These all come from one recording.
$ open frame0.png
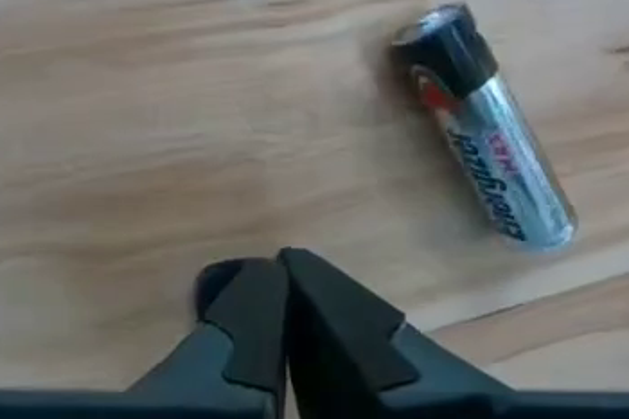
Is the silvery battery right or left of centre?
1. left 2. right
2

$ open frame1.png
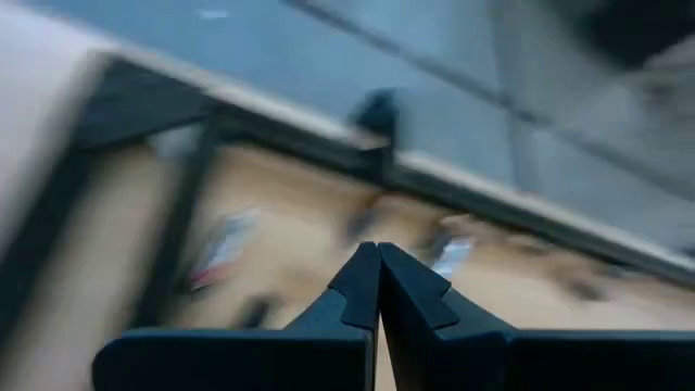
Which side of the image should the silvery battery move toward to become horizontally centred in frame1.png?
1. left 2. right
2

